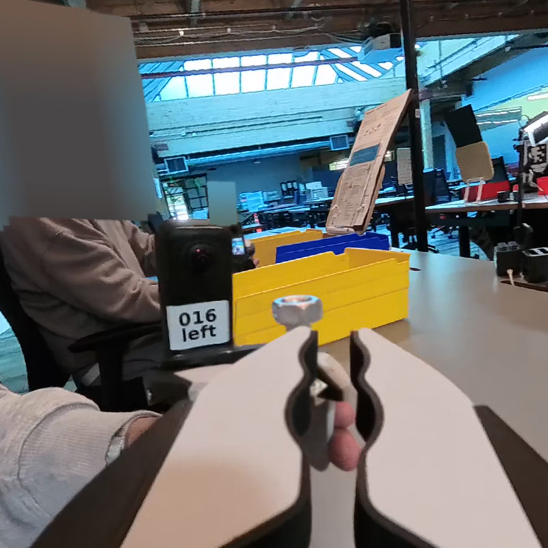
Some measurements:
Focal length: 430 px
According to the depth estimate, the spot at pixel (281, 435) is 82 millimetres from the camera.
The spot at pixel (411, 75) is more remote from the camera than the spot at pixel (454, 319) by 1103 millimetres.
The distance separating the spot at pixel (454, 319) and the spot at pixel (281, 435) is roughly 617 millimetres.
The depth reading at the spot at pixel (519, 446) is 74 millimetres.
